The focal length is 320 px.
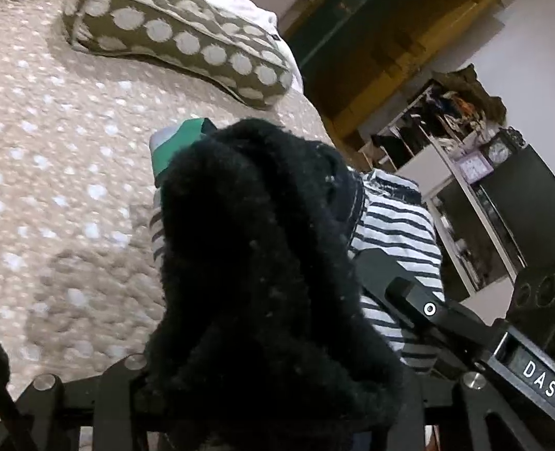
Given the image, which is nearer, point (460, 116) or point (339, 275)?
point (339, 275)

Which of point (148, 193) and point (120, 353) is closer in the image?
point (120, 353)

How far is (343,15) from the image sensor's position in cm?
265.4

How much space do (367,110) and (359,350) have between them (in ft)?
9.156

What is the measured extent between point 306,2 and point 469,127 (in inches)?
66.73

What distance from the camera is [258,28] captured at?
1.803 ft

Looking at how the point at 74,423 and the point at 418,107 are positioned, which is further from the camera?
the point at 418,107

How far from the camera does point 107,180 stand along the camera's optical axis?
261 millimetres

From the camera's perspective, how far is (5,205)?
17.9cm

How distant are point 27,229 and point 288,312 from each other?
0.223 m

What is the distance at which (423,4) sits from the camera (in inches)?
87.04

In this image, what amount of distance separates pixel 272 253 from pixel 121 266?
7.92 inches

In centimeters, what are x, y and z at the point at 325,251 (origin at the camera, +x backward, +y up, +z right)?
(-7.2, -0.6, 1.1)

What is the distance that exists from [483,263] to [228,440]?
173.1 cm

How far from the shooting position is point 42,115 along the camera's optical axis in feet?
0.793

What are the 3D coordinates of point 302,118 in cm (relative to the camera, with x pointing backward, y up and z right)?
(-68.8, 24.0, 5.9)

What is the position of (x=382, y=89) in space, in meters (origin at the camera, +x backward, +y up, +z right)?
(-2.456, 1.155, 0.912)

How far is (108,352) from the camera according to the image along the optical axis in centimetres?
18.5

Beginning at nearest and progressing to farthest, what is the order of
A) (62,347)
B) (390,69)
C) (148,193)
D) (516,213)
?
1. (62,347)
2. (148,193)
3. (516,213)
4. (390,69)

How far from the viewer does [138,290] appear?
231 millimetres

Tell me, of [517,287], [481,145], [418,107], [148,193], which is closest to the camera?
[517,287]

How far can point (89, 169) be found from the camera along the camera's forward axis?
253 millimetres
